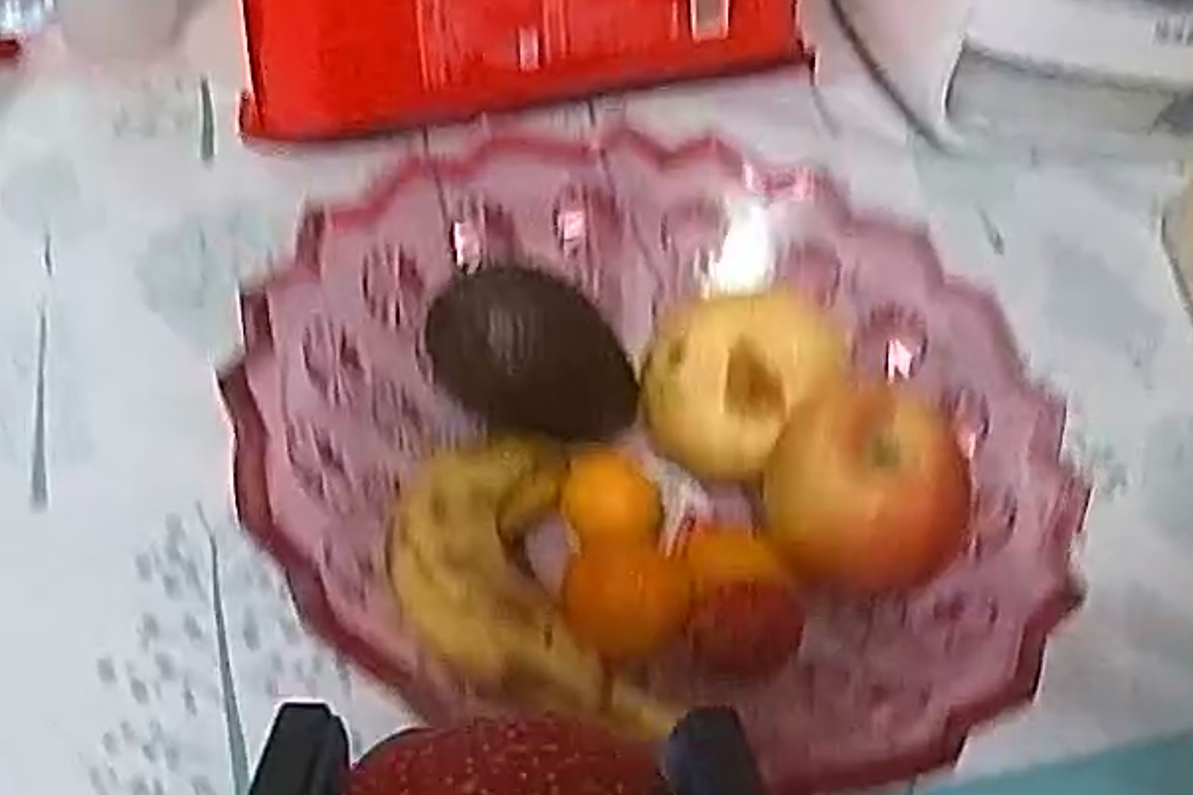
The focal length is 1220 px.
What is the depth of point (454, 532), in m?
0.339
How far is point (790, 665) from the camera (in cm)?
36.8
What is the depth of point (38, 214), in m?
0.495
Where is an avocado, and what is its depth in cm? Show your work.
Pixel: (531, 353)
Edges: (449, 278), (612, 442)
Apparent size = sqrt((612 - 449)^2 + (442 - 278)^2) = 231 px
True size ≈ 7.9 cm
Distance = focal length * true size / apparent size = 1220 * 7.9 / 231 = 41.7 cm
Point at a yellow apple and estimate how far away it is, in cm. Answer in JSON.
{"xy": [744, 382], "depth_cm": 40.3}
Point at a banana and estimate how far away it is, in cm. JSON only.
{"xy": [477, 570], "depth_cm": 32.7}
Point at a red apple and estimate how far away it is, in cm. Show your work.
Pixel: (867, 481)
Edges: (790, 568), (947, 411)
Apparent size = sqrt((947 - 790)^2 + (568 - 411)^2) = 222 px
True size ≈ 7.0 cm
Distance = focal length * true size / apparent size = 1220 * 7.0 / 222 = 38.5 cm
